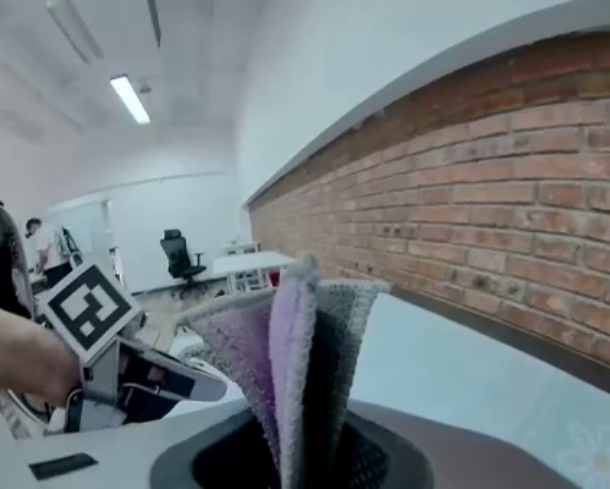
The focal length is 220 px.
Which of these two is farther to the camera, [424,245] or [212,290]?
[212,290]

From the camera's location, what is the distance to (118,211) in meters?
3.032

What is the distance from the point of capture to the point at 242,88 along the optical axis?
8.303 ft

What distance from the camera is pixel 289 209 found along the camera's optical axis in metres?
1.899

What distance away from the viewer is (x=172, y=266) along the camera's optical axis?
119.12 inches

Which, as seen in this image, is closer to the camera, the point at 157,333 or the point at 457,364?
the point at 457,364

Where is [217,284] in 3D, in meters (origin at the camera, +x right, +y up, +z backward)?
(-1.512, -0.659, -3.515)

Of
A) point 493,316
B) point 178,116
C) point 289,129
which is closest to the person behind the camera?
point 493,316

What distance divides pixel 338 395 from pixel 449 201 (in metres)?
0.694

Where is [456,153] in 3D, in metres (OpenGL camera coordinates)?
(0.427, 0.275, -0.548)

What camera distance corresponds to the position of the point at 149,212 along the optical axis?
3.244 meters

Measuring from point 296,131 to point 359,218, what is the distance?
0.644 meters

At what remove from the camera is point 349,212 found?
1084mm

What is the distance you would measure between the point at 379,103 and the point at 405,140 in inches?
6.23

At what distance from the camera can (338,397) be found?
6.7 cm

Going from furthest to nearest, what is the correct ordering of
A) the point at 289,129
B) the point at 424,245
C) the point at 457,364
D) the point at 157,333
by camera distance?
the point at 157,333
the point at 289,129
the point at 424,245
the point at 457,364

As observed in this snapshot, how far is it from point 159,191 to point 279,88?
2.944 meters

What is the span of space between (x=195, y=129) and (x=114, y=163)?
1490 mm

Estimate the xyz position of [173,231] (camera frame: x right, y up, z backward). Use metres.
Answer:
(-2.096, 0.268, -3.216)

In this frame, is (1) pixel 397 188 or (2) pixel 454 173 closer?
(2) pixel 454 173

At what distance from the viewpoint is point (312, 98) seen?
1007mm

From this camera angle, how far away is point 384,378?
0.311 m

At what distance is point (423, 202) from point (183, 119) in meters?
4.154
